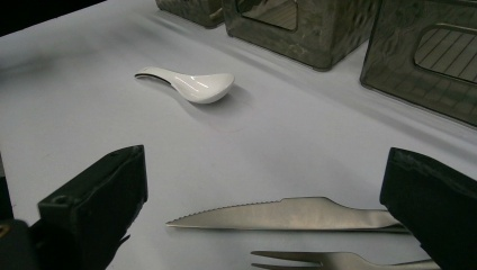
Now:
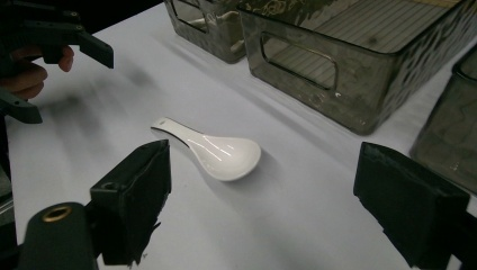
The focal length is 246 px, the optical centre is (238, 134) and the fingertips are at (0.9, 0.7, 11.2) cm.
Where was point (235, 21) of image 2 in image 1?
out of view
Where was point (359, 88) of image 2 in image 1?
[316, 25]
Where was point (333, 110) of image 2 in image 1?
[297, 51]
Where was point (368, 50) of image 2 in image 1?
out of view
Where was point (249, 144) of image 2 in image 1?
[226, 77]
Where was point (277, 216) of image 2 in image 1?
[248, 129]
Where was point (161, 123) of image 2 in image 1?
[145, 69]
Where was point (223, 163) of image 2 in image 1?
[200, 92]
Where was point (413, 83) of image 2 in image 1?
[362, 29]
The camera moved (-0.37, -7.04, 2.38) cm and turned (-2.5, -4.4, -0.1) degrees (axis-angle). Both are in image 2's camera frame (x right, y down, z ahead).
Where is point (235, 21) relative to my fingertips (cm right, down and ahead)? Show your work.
In image 1: out of view, so can't triangulate
Depth ≈ 27.1 cm
Right of the camera = (x - centre x) · depth / focal length = (235 - 238) · 27.1 / 246 = -0.3 cm
Down from the camera = (y - centre y) · depth / focal length = (21 - 134) · 27.1 / 246 = -12.4 cm
From the fingertips = (right, down, depth) - fingertips = (-0.3, -12.4, 27.1) - (0.9, 0.7, 11.2) = (-1.2, -13.1, 15.9) cm
Between the fingers? no
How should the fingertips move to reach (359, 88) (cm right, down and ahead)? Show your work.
In image 1: (316, 25)
Lens distortion: small
Without the rotation = (316, 25) rotated by (2.5, 4.4, 0.1) degrees = (339, 9)
Disparity in y = 9 - 88 = -79 px
Pixels from centre = 9 - 134 = -125 px
Depth = (focal length · move down - pixels from centre · move ahead) / disparity = (246 · (-7.04) - (-125) · 2.38) / (-79) = (-1731.84 - (-297.5)) / (-79) = -1434.34 / (-79) = 18.2 cm
Right of the camera ≈ 9.0 cm
Down from the camera ≈ -3.5 cm
From the fingertips = (right, down, depth) - fingertips = (9.0, -3.5, 18.2) - (0.9, 0.7, 11.2) = (8.1, -4.2, 7.0) cm
Between the fingers? no
